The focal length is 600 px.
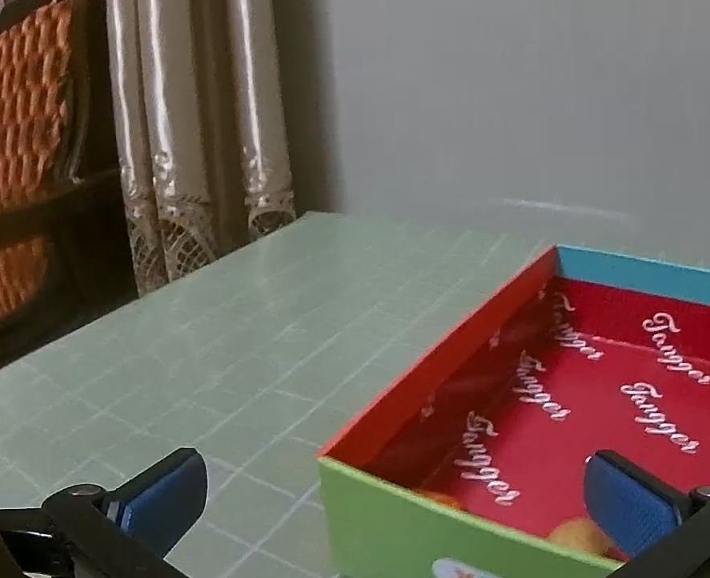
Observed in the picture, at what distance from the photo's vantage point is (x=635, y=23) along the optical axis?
0.505m

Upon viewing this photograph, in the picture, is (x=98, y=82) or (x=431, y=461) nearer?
(x=431, y=461)

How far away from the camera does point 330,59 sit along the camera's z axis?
0.715 meters

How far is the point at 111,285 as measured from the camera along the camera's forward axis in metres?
0.802

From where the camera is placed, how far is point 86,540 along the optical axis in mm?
77

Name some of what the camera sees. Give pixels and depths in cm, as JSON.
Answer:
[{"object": "box", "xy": [399, 551], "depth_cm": 18.3}]

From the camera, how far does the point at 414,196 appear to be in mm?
715

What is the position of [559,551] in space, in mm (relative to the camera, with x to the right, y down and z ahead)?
(54, 70, 142)

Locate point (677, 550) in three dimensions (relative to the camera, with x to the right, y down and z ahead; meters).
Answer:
(0.046, 0.037, 0.071)

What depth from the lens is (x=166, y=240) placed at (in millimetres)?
718

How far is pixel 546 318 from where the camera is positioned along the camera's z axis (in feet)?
1.208

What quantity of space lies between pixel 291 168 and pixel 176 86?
8.08 inches

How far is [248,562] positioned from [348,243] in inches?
16.15

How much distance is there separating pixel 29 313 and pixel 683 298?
0.785m

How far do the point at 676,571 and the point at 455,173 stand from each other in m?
0.635

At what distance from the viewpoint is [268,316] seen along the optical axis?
0.447 m

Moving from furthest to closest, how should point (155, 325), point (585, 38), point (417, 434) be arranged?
1. point (585, 38)
2. point (155, 325)
3. point (417, 434)

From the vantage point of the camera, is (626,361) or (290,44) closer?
(626,361)
